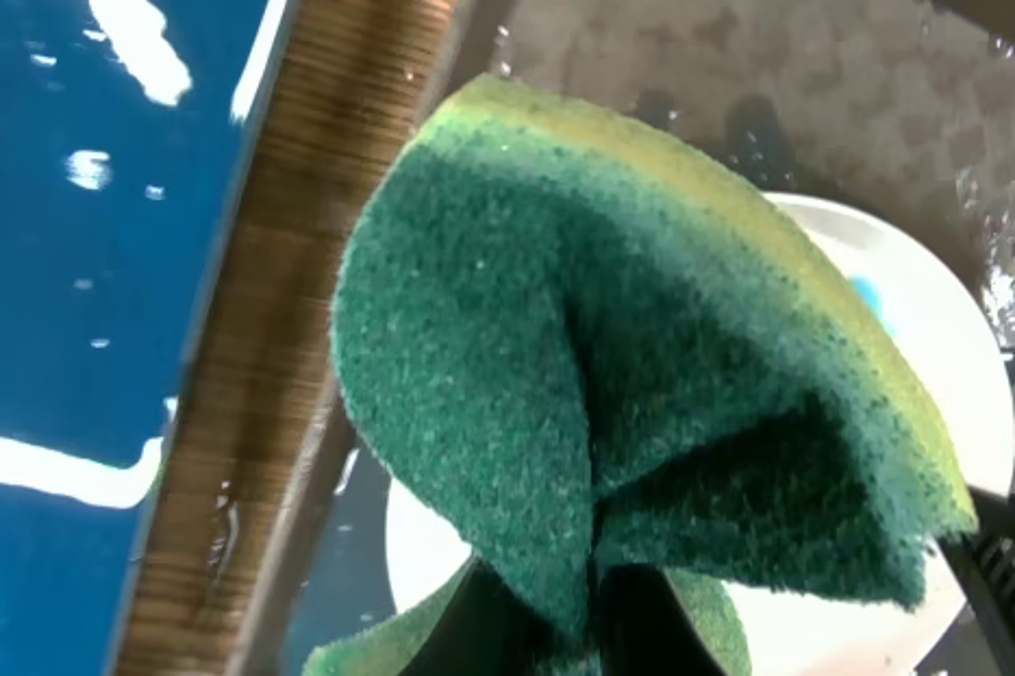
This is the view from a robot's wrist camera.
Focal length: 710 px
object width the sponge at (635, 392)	0.066 m
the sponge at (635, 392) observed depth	0.074 m
